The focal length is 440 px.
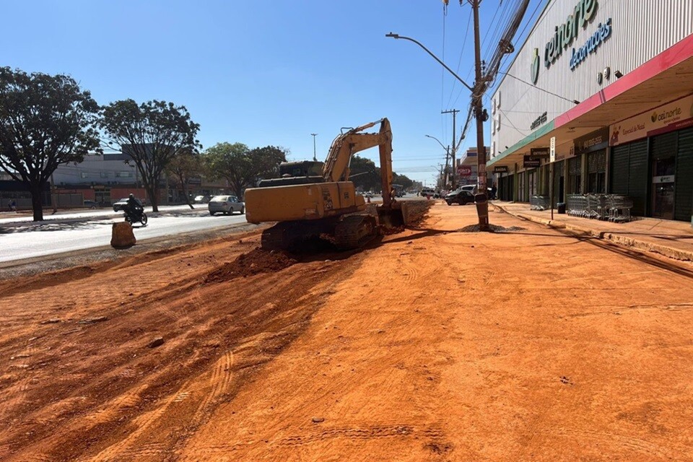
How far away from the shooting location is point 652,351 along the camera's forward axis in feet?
13.4

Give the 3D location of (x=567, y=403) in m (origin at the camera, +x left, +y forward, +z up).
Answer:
(-1.63, 3.25, -1.28)

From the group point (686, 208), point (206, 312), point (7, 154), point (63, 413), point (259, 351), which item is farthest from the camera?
point (7, 154)

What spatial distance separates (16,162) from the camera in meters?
33.6

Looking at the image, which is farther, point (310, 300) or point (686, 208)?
point (686, 208)

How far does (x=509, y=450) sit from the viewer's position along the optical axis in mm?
2752

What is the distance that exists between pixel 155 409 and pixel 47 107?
37373 mm

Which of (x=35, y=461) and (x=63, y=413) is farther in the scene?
(x=63, y=413)

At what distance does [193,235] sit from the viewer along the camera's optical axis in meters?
18.5

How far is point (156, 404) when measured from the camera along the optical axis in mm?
3750

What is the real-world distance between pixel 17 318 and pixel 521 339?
7.21m

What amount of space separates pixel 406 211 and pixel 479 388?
44.6 feet

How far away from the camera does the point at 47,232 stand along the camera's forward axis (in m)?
22.2

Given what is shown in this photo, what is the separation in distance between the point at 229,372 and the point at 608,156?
63.0 feet

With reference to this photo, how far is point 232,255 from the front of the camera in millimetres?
12945

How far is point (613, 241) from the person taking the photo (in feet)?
35.1

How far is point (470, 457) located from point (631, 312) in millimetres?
3527

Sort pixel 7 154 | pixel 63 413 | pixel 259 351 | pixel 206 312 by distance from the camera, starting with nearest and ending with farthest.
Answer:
pixel 63 413, pixel 259 351, pixel 206 312, pixel 7 154

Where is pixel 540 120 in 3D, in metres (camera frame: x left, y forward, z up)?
(-11.48, 26.09, 6.52)

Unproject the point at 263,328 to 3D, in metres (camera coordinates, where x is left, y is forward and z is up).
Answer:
(1.04, 5.54, -1.23)

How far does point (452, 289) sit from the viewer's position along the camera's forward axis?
21.6 feet

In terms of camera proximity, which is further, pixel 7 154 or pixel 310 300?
pixel 7 154

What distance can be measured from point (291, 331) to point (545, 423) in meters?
3.02
